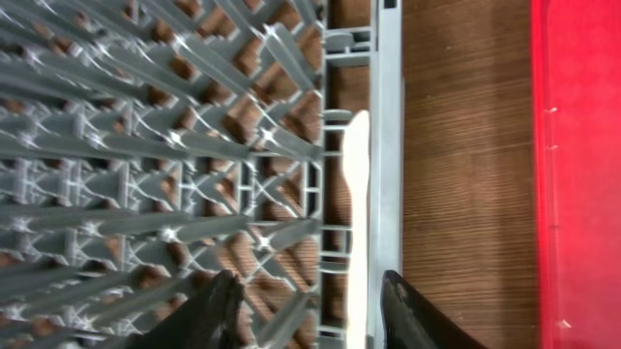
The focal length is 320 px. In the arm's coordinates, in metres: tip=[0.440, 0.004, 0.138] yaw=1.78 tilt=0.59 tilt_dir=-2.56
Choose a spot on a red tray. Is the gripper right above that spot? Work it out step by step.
Red tray: pixel (576, 24)
Where the gripper would land: (353, 238)
Offset right in the picture ≈ 0.148 m
Offset up in the picture ≈ 0.143 m
Picture right, in the arm's axes = (cos(yaw), sin(yaw)) = (cos(1.78), sin(1.78)) = (-0.208, 0.978)
Picture up, in the arm's axes = (-sin(yaw), cos(yaw)) = (-0.978, -0.208)
Move = offset right · picture right + offset up · picture up = 0.148 · (-0.208, 0.978) + 0.143 · (-0.978, -0.208) = (-0.171, 0.115) m
Goal = tip + move = (0.440, 0.004) + (-0.171, 0.115) = (0.269, 0.119) m
Length of the move = √((-0.171)² + 0.115²) = 0.206 m
Lined up (within 0.02 m)? 0.206 ≥ 0.02, so no
